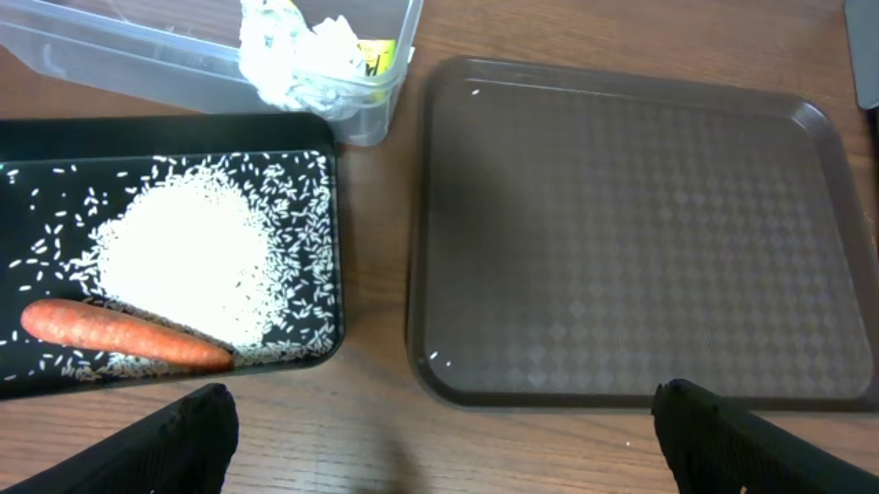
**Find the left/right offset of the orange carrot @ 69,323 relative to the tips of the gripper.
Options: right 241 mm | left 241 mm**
left 241 mm

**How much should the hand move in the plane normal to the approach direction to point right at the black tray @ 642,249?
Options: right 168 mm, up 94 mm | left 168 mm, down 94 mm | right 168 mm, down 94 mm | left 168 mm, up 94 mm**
right 168 mm, down 94 mm

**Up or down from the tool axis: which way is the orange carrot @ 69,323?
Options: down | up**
down

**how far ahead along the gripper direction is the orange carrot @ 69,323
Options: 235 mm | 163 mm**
163 mm

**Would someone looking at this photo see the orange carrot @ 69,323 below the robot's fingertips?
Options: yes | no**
no

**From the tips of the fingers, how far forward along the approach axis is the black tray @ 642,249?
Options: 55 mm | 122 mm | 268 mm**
268 mm

